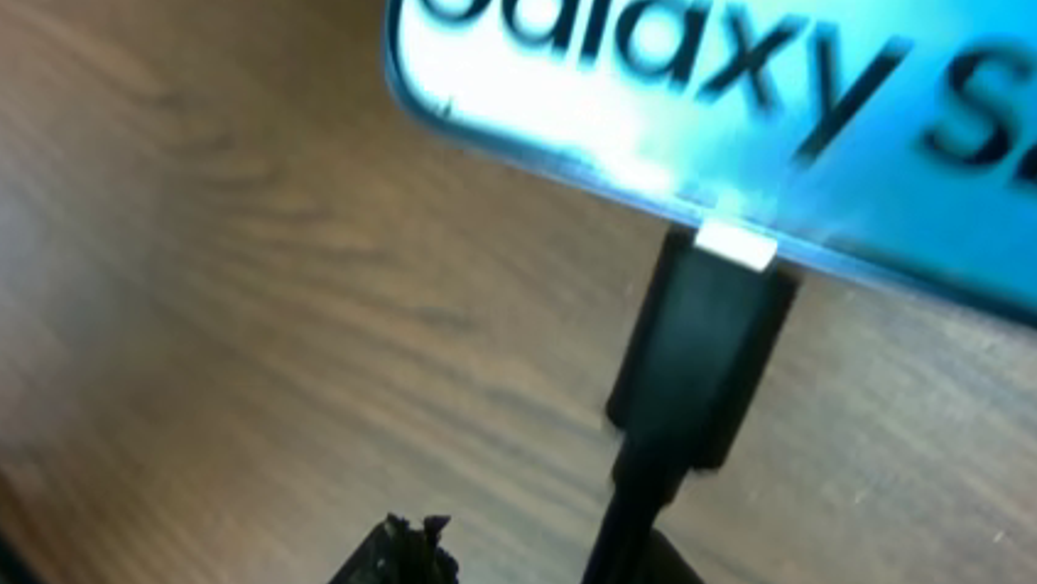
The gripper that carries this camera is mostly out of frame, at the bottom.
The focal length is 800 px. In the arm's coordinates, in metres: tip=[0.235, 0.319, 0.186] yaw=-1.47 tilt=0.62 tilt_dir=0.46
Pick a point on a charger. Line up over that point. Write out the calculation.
Charger: pixel (702, 337)
Where the gripper would land: (670, 450)
Gap right in the image ≈ 0.022 m
Gap up in the image ≈ 0.026 m
Image right, in the arm's axes = (cos(yaw), sin(yaw)) = (cos(-1.47), sin(-1.47)) = (0.101, -0.995)
Image up, in the arm's axes = (-sin(yaw), cos(yaw)) = (0.995, 0.101)
Move = gap right · image right + gap up · image up = 0.022 · (0.101, -0.995) + 0.026 · (0.995, 0.101) = (0.028, -0.019) m
New position = tip + move = (0.235, 0.319) + (0.028, -0.019) = (0.263, 0.300) m
Distance to move = √(0.028² + (-0.019)²) = 0.034 m
Already lined up (within 0.02 m)? 0.034 ≥ 0.02, so no
